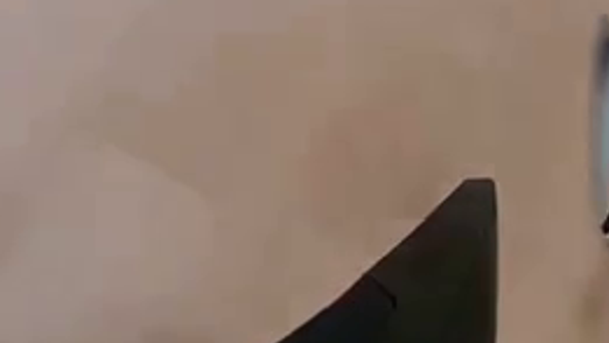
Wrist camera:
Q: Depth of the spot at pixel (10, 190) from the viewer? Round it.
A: Around 0.25m.
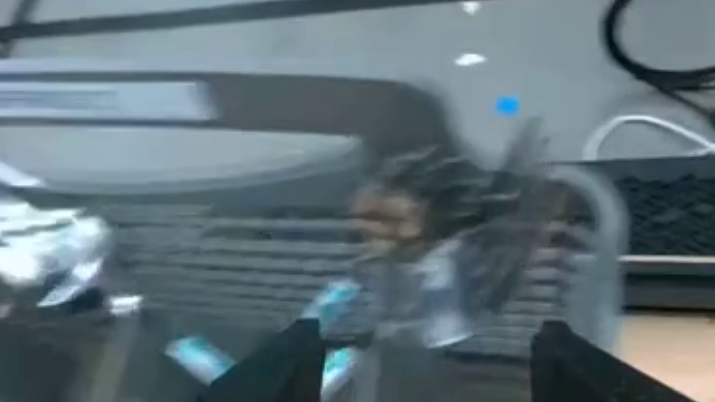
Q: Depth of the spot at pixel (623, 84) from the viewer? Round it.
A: Around 1.33m.
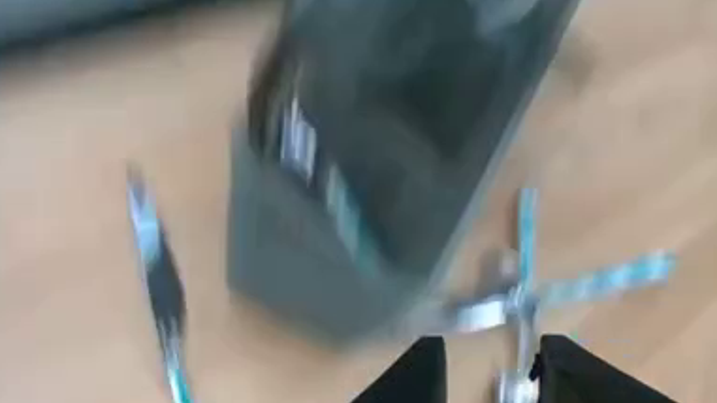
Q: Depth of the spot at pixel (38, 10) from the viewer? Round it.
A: Around 0.38m.
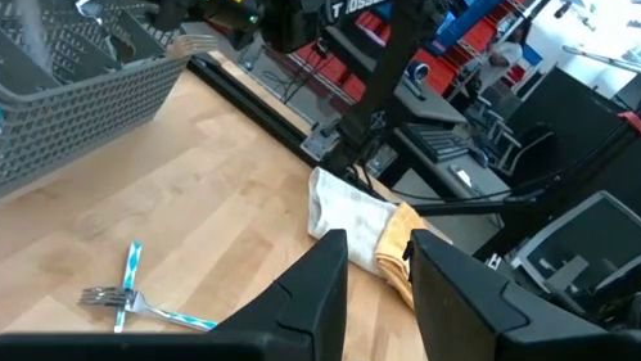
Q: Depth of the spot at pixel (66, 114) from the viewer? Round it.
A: Around 0.40m.
